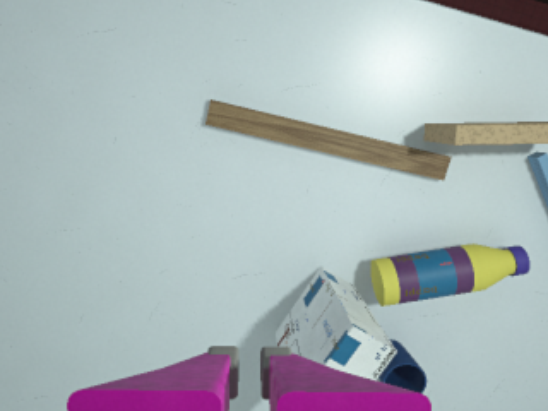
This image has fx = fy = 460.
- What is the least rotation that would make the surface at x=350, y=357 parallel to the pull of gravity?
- 90°
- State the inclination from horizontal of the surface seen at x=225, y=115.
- 0°
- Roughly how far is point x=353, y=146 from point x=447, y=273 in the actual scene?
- 155 mm
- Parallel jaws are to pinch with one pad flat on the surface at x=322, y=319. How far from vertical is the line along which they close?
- 90°
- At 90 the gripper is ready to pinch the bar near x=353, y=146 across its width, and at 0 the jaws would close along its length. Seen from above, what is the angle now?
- 13°
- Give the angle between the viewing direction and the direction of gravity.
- 12°
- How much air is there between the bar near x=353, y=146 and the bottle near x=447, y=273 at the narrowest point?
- 69 mm
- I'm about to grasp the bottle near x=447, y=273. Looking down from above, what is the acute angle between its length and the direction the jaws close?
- 10°
